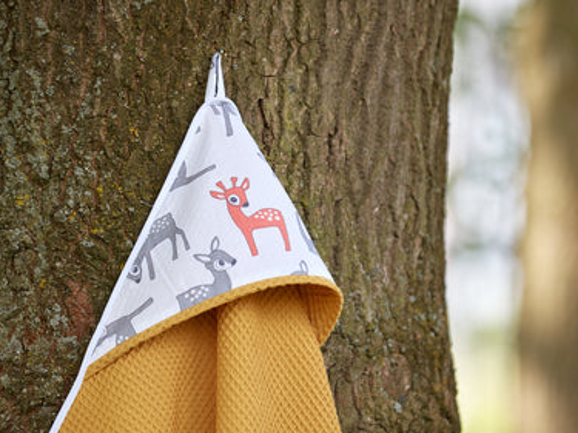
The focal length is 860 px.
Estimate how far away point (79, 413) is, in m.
0.701
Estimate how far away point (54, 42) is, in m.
0.727
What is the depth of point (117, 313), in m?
0.705
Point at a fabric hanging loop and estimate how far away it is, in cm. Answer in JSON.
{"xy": [215, 80], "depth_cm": 74.3}
